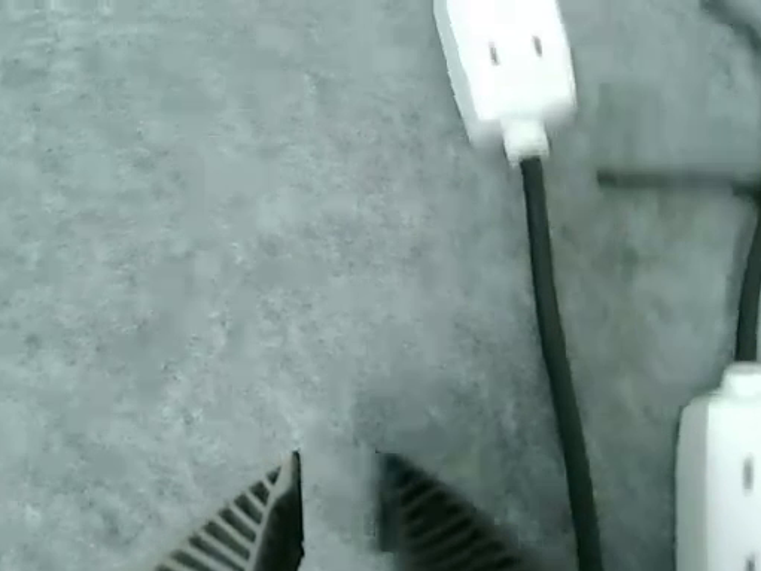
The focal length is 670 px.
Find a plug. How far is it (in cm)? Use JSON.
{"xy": [505, 48], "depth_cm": 14.4}
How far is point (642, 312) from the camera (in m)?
0.15
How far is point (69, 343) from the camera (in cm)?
15.0
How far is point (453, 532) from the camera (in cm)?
9.9
